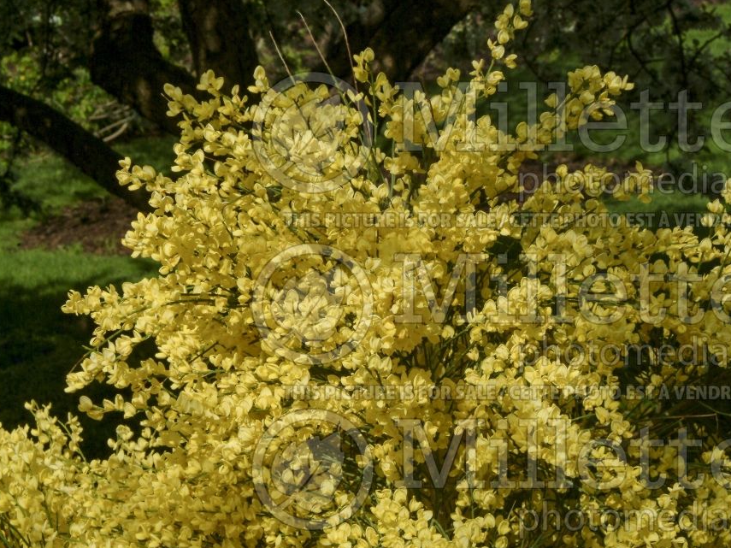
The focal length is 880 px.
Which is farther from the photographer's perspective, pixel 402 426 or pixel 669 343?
pixel 669 343

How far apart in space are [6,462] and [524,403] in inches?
57.8

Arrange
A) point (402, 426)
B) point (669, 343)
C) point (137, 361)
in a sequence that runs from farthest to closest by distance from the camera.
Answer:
point (137, 361)
point (669, 343)
point (402, 426)

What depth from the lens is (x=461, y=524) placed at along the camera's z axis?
2.07 metres

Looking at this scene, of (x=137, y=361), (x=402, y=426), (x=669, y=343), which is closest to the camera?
(x=402, y=426)

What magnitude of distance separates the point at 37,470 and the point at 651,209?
736cm

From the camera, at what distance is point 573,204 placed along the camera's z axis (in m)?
2.57

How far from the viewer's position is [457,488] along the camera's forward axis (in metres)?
2.22

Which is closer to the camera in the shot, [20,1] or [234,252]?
[234,252]

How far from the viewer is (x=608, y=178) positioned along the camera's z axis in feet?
8.37

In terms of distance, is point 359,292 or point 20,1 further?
point 20,1

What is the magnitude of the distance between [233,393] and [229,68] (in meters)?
2.52

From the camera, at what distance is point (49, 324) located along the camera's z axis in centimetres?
742

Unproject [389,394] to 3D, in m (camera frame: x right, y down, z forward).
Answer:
(0.06, 0.30, 2.22)

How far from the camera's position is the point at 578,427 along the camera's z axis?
88.2 inches

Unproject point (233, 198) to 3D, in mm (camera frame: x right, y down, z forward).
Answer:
(-371, -212, 2487)

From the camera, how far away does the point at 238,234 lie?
2.33 metres

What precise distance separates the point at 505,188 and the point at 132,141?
12.1 m

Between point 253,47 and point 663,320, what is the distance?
2945 mm

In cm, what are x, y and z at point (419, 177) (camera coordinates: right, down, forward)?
(24, -44, 397)

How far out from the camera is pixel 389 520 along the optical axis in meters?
2.07

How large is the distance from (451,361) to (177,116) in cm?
325

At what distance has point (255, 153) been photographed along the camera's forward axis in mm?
2409
